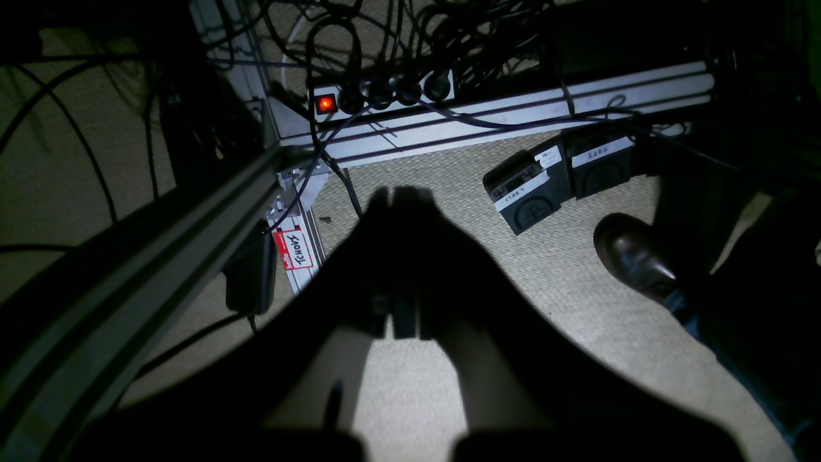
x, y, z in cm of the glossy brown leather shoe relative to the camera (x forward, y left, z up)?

61.6, -38.2, -2.6

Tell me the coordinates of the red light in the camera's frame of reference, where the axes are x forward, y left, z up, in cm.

50.8, 12.3, 18.7

